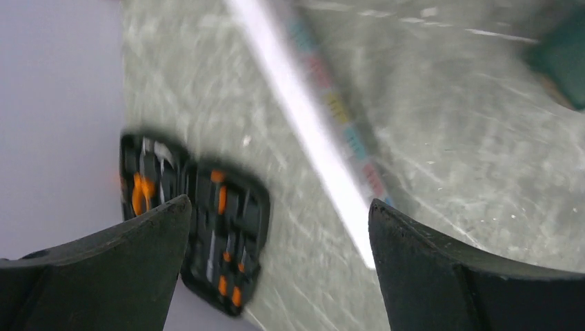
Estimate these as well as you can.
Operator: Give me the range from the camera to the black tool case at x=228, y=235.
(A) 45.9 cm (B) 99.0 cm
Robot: A
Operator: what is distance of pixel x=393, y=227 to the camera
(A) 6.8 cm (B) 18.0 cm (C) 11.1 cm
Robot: C
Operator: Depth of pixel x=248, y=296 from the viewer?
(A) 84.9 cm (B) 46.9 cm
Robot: B
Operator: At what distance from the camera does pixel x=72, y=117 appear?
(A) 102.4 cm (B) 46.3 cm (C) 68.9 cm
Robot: B
